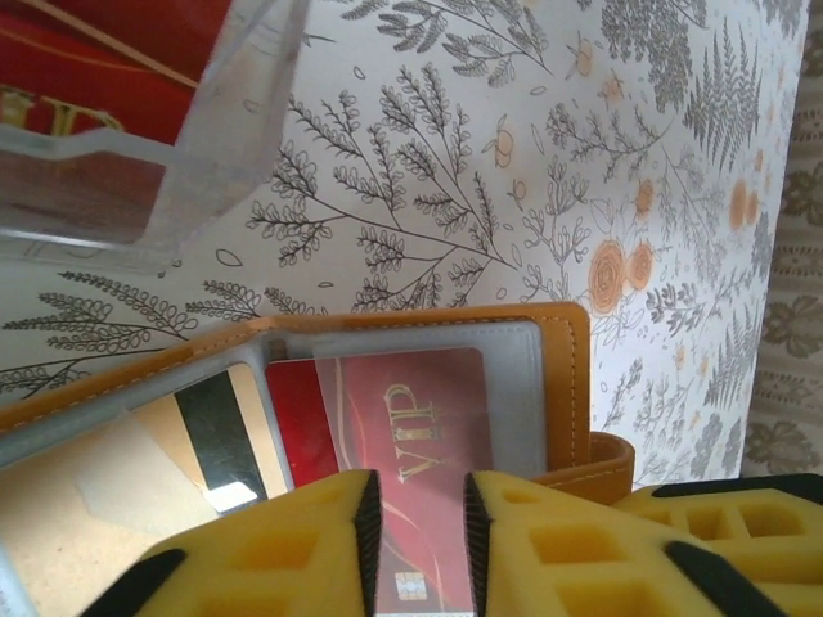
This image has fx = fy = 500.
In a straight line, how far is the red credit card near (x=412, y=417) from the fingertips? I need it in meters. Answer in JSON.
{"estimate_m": 0.031}
